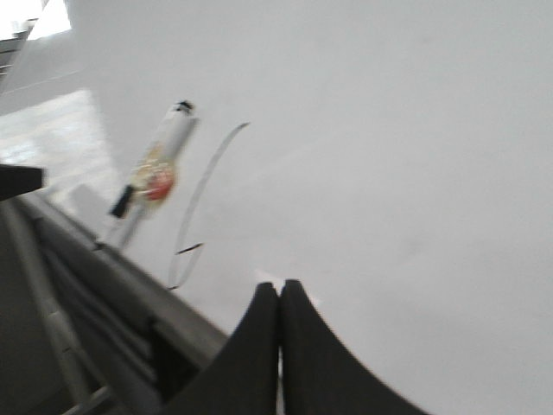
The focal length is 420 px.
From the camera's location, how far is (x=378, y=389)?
0.215ft

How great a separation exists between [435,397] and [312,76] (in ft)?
0.702

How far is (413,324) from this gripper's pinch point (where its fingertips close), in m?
0.116

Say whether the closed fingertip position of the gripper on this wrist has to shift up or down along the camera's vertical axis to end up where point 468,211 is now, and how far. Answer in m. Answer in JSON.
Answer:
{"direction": "up", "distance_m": 0.025}

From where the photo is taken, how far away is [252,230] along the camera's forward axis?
11.34 inches

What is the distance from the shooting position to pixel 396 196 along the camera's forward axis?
0.236m

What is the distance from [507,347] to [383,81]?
16.4 cm

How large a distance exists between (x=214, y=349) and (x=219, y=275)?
0.167ft

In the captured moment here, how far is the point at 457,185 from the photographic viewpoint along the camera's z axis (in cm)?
21.9

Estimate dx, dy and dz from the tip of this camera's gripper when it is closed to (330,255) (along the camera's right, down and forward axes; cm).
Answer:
(2.9, 0.2, 13.0)

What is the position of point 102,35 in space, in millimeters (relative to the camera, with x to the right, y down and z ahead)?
(-236, -217, 566)

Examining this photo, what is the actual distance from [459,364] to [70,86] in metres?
0.575

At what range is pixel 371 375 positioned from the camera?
70 millimetres

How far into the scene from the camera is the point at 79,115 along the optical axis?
1.731 ft

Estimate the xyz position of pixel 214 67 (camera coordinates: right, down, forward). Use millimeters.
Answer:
(-59, -118, 380)

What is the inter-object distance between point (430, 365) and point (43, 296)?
103.3 centimetres

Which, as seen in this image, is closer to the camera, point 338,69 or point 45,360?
point 338,69

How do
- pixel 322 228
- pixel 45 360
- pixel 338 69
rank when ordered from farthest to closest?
pixel 45 360 > pixel 338 69 > pixel 322 228

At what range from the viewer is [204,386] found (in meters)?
0.067

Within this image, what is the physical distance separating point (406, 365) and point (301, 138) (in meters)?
0.155

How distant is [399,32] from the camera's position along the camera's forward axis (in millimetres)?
272

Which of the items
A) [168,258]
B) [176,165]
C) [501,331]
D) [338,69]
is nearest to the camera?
[501,331]

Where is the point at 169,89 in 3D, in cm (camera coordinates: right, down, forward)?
(-10.8, -10.6, 41.5)

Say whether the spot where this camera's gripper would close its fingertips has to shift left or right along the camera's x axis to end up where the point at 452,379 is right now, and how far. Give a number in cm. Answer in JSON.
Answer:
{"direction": "right", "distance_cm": 7.7}

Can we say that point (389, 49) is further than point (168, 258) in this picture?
No

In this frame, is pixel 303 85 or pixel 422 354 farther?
pixel 303 85

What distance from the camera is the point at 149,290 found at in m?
0.322
